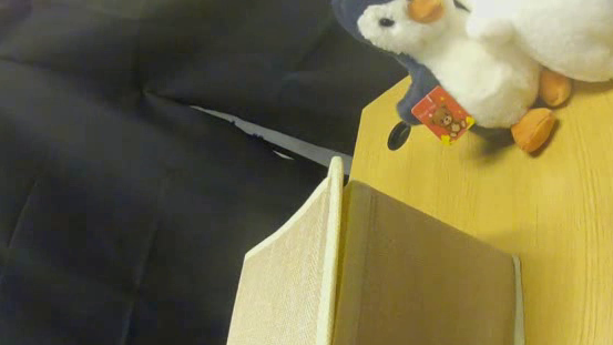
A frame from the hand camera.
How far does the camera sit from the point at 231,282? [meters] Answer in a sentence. The depth of the point at 231,282 is 0.847 m.
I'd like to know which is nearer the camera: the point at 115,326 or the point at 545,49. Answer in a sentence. The nearer to the camera, of the point at 115,326 and the point at 545,49, is the point at 545,49.
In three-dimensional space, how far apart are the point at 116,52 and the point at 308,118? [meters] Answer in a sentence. The actual distance between the point at 116,52 and the point at 308,118 is close to 0.553 m.
